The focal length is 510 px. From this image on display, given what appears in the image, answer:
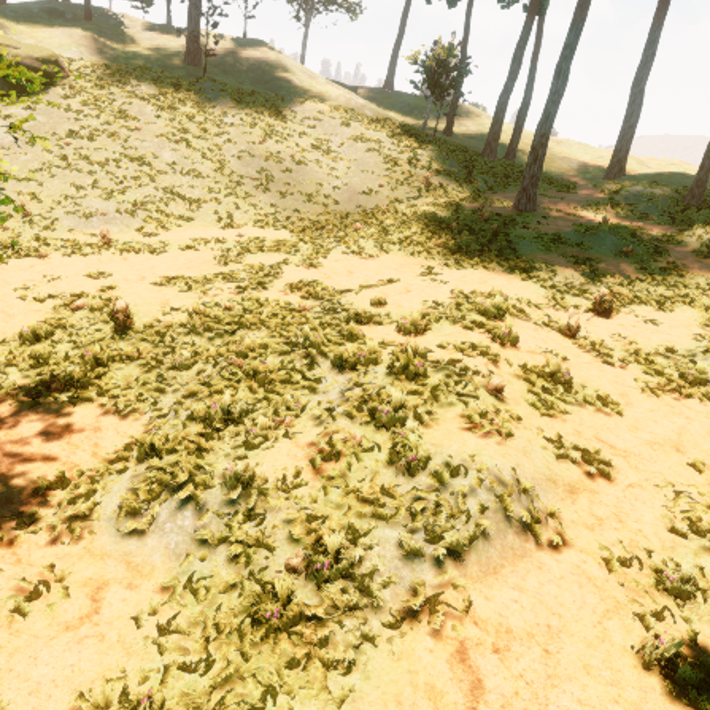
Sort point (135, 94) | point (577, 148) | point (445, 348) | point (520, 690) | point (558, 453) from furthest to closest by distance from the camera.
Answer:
point (577, 148)
point (135, 94)
point (445, 348)
point (558, 453)
point (520, 690)

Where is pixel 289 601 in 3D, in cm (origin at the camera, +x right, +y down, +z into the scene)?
(-77, 287, 586)

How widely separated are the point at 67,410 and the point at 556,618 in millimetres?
9079

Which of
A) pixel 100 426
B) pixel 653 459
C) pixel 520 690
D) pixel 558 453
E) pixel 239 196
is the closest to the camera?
pixel 520 690

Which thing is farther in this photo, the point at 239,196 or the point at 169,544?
the point at 239,196

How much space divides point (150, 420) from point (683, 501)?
904 cm

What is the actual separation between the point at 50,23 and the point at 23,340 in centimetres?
3735

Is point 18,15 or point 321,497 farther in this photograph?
point 18,15

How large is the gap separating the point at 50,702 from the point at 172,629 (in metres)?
1.24

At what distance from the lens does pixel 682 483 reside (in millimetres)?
8233

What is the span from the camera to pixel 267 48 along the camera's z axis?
1678 inches

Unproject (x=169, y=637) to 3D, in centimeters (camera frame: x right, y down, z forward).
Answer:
(-205, 311, 548)

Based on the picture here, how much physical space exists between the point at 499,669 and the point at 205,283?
13406 mm

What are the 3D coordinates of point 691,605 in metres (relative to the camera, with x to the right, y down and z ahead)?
(3.88, 2.90, 5.97)

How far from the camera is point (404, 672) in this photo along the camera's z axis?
16.5 feet

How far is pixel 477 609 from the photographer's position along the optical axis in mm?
5651

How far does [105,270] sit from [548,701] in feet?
56.7

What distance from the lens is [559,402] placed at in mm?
9847

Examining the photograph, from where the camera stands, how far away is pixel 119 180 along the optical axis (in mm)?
23548

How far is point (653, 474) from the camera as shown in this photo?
27.5ft

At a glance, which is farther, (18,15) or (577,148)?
(577,148)

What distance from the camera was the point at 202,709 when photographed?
474 cm

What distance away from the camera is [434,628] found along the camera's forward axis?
5.41 m
